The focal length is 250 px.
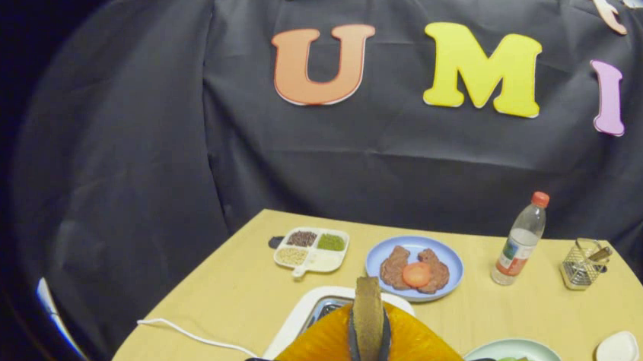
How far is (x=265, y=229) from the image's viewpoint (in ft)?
2.24

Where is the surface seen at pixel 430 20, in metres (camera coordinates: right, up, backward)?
(0.283, 0.570, -0.529)

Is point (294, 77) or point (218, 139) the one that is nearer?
point (294, 77)

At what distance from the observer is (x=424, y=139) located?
0.67m

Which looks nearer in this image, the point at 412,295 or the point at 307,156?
the point at 412,295

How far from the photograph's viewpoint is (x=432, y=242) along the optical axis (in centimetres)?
52.0

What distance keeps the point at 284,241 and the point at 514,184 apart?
69.9 cm

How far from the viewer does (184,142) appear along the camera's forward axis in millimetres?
717

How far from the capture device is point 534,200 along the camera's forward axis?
1.010 ft

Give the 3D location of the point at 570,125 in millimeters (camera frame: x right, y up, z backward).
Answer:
(746, 231, -438)

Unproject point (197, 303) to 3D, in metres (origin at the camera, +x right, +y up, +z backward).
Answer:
(-0.265, -0.264, -0.379)

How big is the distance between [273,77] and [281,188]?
435 mm

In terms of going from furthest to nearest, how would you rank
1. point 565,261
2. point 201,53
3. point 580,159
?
point 201,53
point 580,159
point 565,261

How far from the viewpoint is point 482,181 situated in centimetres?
62.7

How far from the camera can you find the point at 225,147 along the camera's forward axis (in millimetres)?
837

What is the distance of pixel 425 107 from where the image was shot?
642mm

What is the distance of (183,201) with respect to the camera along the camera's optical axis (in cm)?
74.2

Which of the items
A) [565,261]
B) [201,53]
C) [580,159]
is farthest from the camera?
[201,53]

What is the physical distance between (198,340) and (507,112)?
3.191 feet

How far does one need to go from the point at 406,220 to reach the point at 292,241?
385 millimetres

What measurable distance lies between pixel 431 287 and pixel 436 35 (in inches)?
30.21

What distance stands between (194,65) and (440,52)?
78.4 centimetres

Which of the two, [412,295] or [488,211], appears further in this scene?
[488,211]
